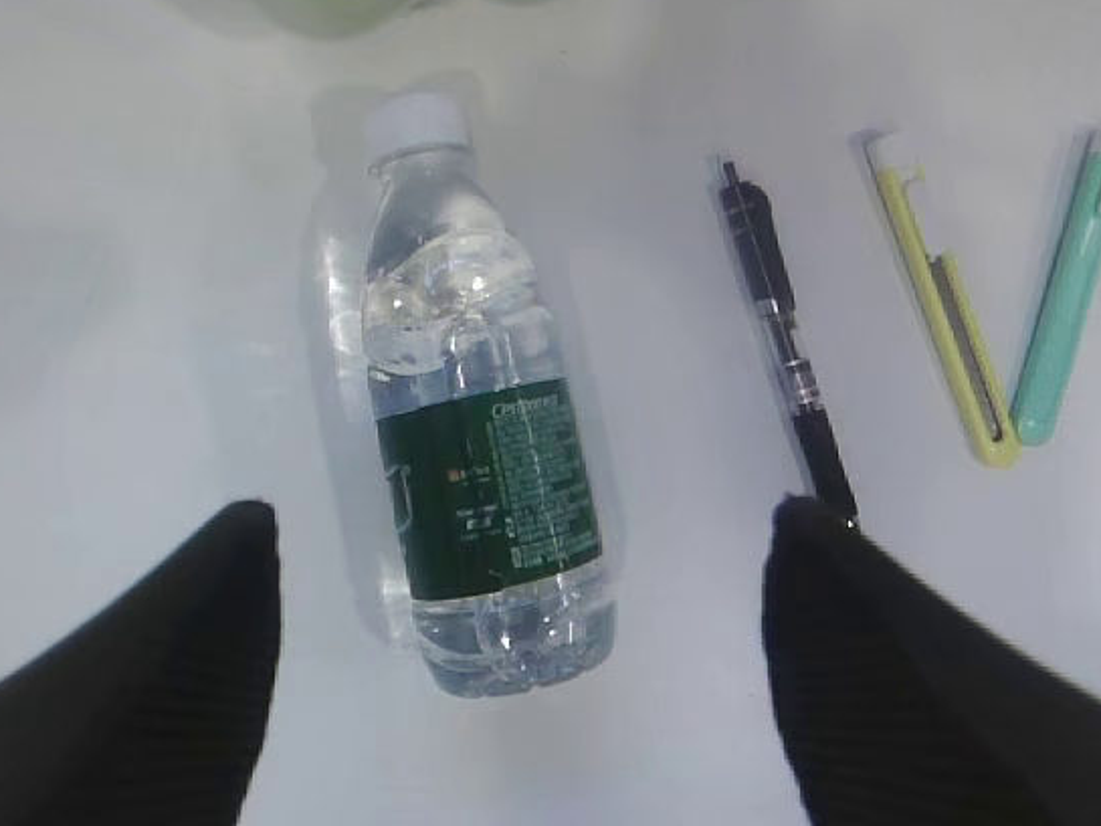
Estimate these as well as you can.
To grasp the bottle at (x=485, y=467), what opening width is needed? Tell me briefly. Roughly 0.056 m.
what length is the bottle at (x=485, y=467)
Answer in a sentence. I'd put the bottle at (x=485, y=467) at 0.175 m.
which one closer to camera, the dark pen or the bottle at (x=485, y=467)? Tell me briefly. Should be the bottle.
